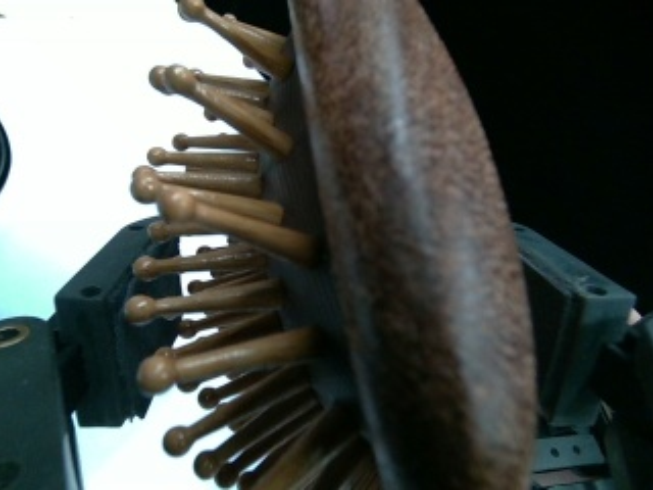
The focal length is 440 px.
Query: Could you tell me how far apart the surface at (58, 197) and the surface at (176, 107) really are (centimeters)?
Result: roughly 16.0 cm
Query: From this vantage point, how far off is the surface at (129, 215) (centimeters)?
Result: 30.5 cm or so.
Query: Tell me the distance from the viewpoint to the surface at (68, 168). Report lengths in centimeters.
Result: About 29.3 cm.
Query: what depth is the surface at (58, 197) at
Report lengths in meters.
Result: Around 0.277 m.
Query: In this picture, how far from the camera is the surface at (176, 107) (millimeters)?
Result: The surface at (176, 107) sits about 400 mm away.
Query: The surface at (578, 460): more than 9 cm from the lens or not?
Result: Yep
